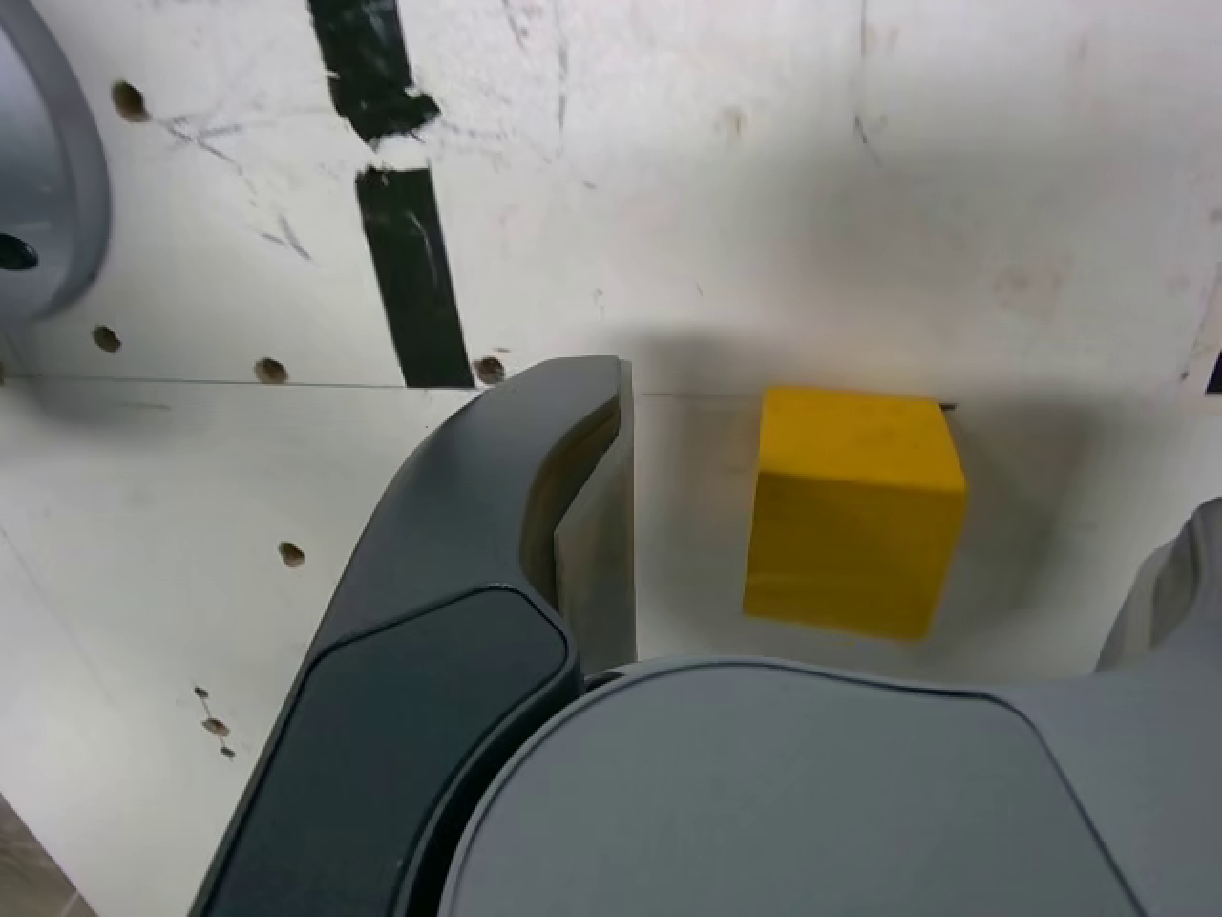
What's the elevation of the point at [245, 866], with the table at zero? 13.6 centimeters
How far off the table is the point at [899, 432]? 1.9 centimeters
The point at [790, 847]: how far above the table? 13.0 centimeters
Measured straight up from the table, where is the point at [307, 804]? 13.1 centimeters
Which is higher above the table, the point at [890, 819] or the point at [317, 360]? the point at [890, 819]
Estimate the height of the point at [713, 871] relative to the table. 13.2 centimeters
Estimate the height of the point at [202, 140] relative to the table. 0.0 centimeters
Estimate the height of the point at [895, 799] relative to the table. 12.6 centimeters
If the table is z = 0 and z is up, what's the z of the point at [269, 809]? 13.2 centimeters
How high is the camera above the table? 16.2 centimeters
